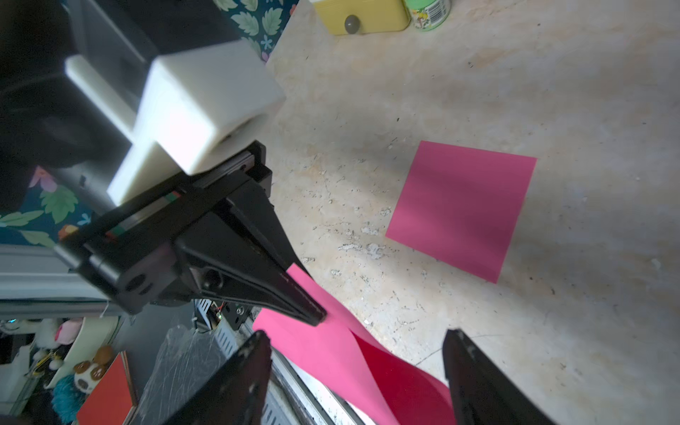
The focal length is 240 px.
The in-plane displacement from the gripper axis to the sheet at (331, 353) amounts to 1 cm to the left and 3 cm down.
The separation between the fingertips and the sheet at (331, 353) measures 4 cm.
